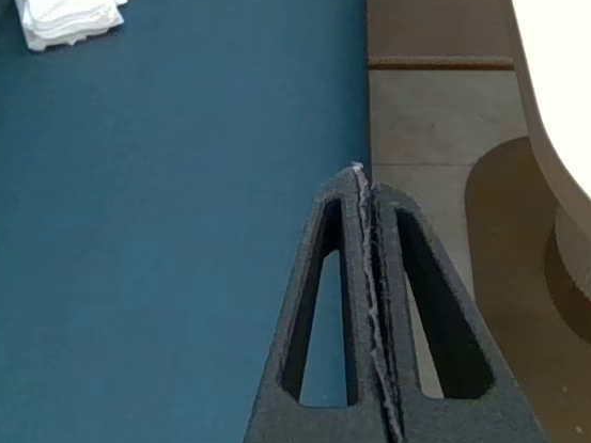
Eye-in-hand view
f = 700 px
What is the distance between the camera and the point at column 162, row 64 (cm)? around 94.5 centimetres
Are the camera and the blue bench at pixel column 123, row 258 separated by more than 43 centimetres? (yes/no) yes
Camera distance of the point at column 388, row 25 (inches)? around 64.5 inches
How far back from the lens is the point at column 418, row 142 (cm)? around 151.6 centimetres
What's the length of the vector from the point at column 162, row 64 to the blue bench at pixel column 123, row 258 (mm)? around 337 millimetres
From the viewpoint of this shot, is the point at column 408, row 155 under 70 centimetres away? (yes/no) no
